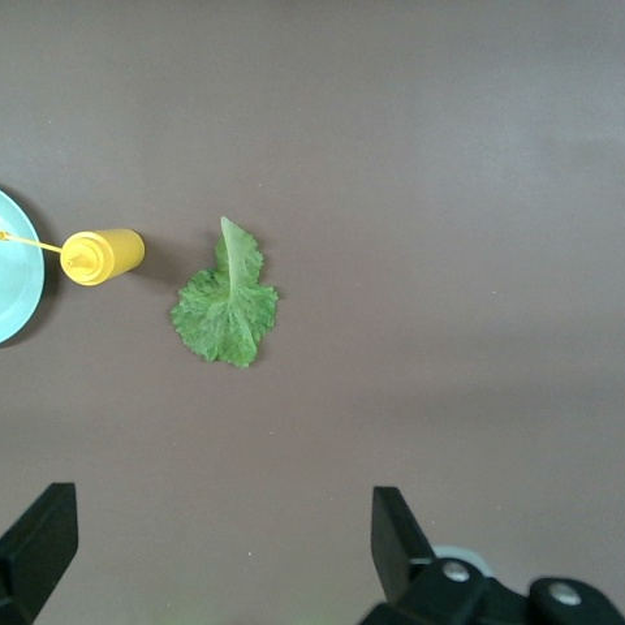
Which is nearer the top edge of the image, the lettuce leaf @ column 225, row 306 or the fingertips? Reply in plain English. The lettuce leaf @ column 225, row 306 is closer to the top edge than the fingertips.
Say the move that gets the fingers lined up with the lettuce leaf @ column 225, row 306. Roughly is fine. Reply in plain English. I'd say 0.03 metres to the left and 0.02 metres up.
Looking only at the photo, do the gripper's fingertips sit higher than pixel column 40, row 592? Yes.
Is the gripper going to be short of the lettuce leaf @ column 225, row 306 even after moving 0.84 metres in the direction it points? no
